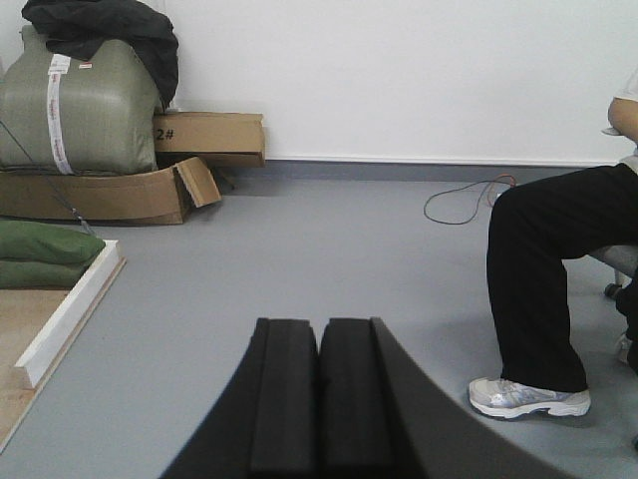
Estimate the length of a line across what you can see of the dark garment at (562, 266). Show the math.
True size ≈ 51.6 cm
Edge pixels: (562, 176), (562, 390)
Size in the image = 390 − 176 = 214 px
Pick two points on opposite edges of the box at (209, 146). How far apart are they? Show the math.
True size ≈ 24.5 cm
Edge pixels: (209, 113), (209, 165)
Size in the image = 165 − 113 = 52 px
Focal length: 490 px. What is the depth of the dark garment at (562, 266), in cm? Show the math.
Depth = focal length × true size / size in the image = 490 × 51.6 / 214 = 118.1 cm
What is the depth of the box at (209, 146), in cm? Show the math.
Depth = focal length × true size / size in the image = 490 × 24.5 / 52 = 230.9 cm
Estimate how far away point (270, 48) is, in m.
2.296
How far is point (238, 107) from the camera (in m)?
2.435
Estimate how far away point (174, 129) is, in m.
2.219
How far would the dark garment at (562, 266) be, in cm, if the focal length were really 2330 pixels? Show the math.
Depth = focal length × true size / size in the image = 2330 × 51.6 / 214 = 561.8 cm
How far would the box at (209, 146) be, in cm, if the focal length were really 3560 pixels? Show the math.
Depth = focal length × true size / size in the image = 3560 × 24.5 / 52 = 1677.3 cm
